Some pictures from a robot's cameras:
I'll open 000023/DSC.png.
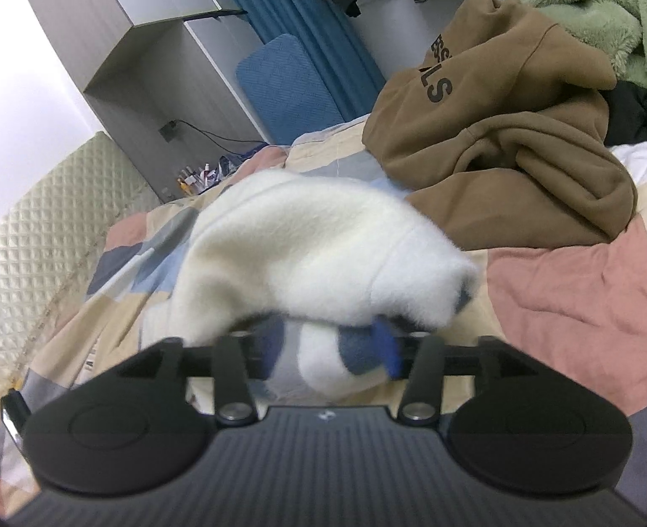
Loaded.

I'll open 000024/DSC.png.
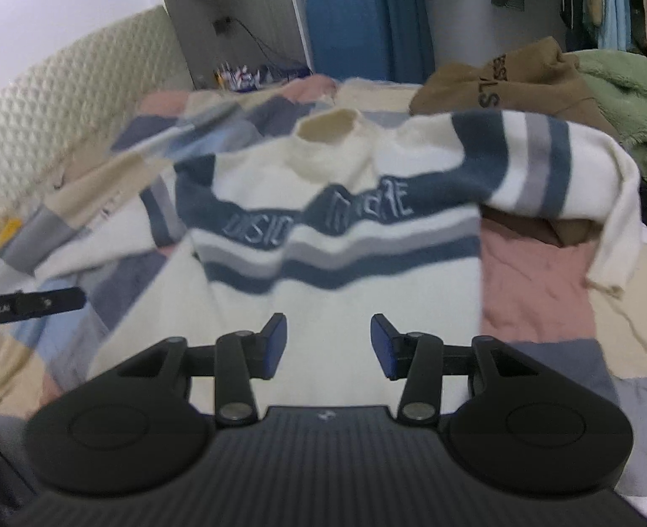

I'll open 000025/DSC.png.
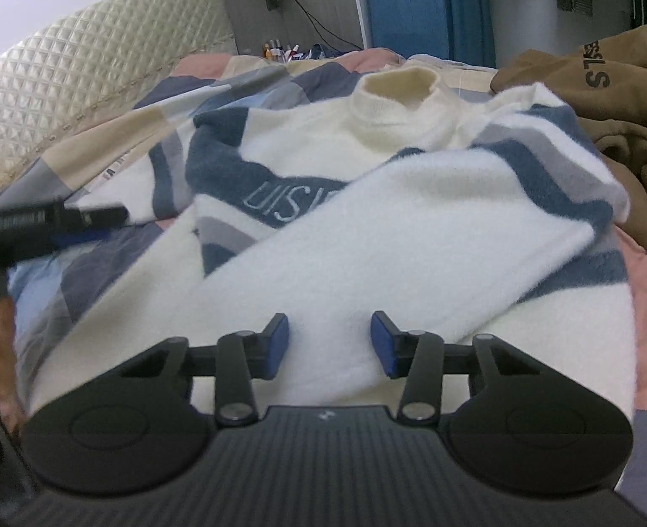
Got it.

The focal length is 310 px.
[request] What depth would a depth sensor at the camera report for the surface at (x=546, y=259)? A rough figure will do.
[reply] 16 centimeters.
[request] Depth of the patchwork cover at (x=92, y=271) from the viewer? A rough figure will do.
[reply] 32 centimeters.
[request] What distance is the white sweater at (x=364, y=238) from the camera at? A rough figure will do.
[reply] 20 centimeters.
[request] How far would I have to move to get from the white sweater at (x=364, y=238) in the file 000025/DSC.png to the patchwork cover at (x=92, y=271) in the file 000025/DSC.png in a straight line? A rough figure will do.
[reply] 35 centimeters.
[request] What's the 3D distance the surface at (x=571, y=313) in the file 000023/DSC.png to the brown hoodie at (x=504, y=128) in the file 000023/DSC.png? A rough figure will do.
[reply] 21 centimeters.
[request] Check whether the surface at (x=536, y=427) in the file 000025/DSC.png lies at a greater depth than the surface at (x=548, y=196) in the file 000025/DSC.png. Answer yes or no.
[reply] No.
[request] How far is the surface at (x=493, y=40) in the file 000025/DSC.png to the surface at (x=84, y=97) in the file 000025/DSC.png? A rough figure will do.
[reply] 233 centimeters.
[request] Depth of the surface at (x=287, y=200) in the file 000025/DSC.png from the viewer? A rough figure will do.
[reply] 32 centimeters.
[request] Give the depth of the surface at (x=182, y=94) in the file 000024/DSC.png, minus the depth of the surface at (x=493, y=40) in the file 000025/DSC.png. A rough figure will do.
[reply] -62 centimeters.
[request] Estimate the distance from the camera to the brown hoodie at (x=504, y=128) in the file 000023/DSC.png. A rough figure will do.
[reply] 28 centimeters.
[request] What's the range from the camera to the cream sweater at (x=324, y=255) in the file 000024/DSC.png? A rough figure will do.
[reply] 38 centimeters.
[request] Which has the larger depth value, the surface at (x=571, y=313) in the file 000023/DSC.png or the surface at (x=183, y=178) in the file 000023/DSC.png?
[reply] The surface at (x=183, y=178) in the file 000023/DSC.png.
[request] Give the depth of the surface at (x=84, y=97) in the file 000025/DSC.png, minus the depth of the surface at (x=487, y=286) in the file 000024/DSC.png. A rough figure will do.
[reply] 35 centimeters.
